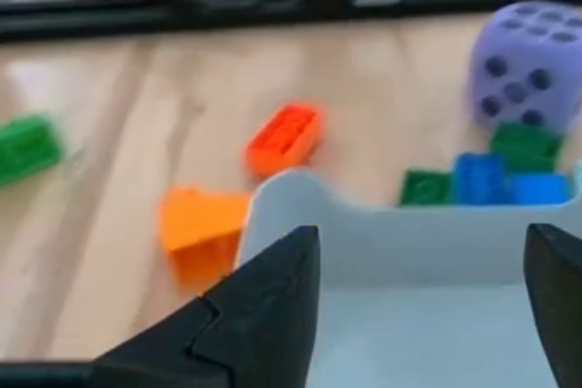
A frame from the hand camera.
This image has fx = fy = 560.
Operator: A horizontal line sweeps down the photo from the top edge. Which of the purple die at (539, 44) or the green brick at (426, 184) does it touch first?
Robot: the purple die
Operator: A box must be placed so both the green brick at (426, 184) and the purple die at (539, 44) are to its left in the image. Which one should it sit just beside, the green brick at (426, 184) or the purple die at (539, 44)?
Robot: the purple die
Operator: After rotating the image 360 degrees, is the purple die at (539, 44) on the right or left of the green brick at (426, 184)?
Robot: right
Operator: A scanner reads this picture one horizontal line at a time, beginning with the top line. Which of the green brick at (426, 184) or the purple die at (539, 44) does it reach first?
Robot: the purple die
